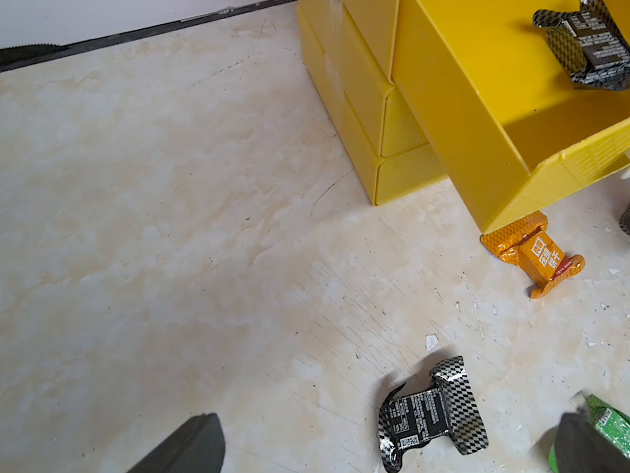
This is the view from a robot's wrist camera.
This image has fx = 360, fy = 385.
Between the surface at (251, 231) and the surface at (52, 70), which is at greater depth?
The surface at (52, 70).

Kindly provide the distance between the surface at (69, 79) and the surface at (216, 69). In centimetres, please.
15.3 centimetres.

Report the depth difference of the surface at (41, 132) with respect to the surface at (237, 280). In centimetres, please.
7.9 centimetres.

Estimate depth: the surface at (69, 79). In centimetres, please.
45.0 centimetres.

How far away from the viewer does the surface at (216, 69) sit in centimetres?
44.7 centimetres.

What's the 3D distance the surface at (251, 231) to the surface at (198, 133) in centimetres?
12.6 centimetres.

